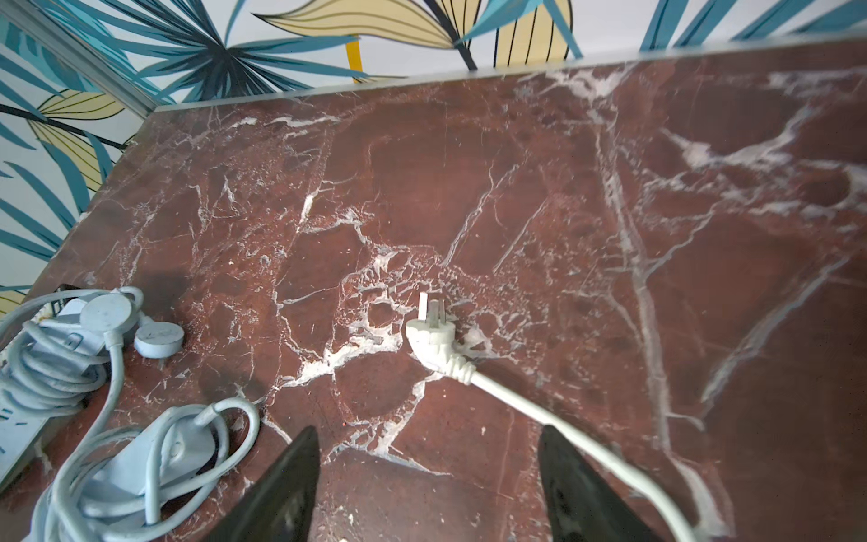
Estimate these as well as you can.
[request] how far r the fingers from the plug at (x=429, y=330)
Give it in centimeters. Round it.
[reply] 11cm
